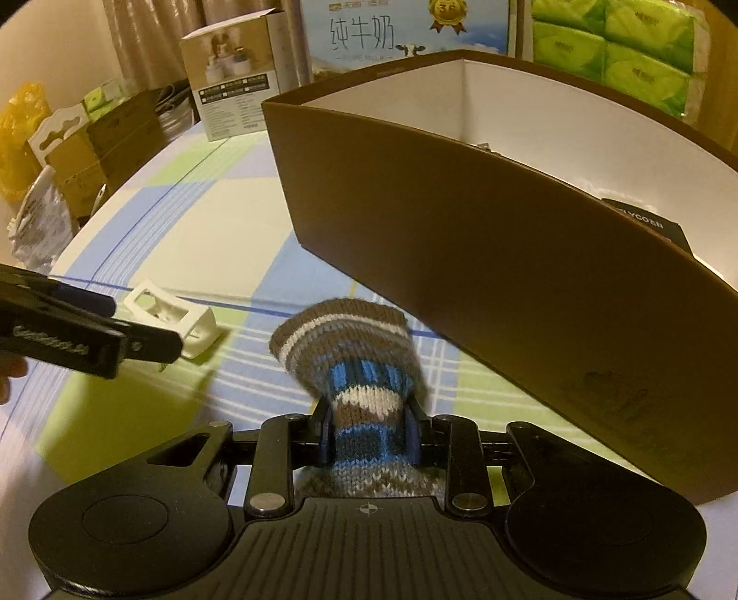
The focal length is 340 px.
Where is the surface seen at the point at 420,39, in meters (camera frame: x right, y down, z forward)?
(0.064, -0.341, 0.314)

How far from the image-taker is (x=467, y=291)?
6.27 inches

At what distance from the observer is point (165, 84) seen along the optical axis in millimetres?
1201

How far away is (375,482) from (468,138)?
14.80 inches

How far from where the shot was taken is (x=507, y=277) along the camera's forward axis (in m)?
0.133

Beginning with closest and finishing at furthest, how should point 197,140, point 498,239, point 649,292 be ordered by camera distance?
point 649,292 → point 498,239 → point 197,140

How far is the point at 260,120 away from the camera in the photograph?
1.403 ft

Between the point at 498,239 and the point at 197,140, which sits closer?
the point at 498,239

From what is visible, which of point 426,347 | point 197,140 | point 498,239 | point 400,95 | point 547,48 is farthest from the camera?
point 197,140

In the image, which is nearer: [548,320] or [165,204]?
[548,320]

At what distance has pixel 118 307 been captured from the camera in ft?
0.821

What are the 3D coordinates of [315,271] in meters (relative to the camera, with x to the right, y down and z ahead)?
(-0.038, -0.035, 0.247)

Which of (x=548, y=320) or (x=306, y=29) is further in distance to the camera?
(x=306, y=29)

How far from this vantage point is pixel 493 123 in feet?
1.018

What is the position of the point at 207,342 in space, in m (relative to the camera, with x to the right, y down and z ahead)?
(-0.105, 0.015, 0.209)

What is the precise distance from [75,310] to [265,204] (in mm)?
227

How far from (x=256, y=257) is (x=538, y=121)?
0.977 feet

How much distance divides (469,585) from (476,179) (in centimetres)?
11.9

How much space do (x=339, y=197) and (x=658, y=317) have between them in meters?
0.164

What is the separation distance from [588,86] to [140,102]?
4.422 feet

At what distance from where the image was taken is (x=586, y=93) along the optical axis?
0.213 metres

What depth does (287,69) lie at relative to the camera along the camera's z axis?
39.7 centimetres

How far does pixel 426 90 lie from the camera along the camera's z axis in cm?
26.6
